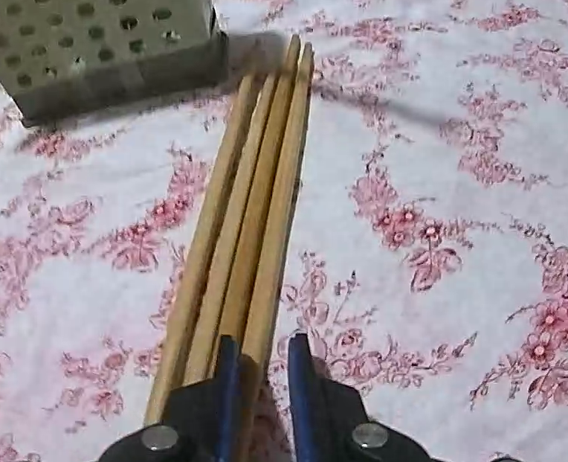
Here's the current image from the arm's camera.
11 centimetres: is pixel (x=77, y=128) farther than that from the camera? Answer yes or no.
yes
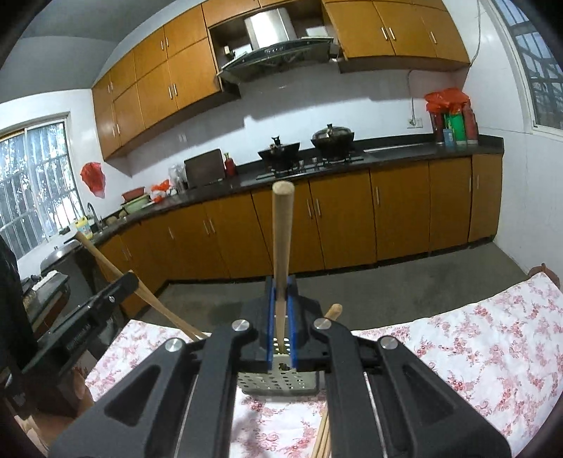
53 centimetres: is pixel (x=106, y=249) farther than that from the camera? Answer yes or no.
yes
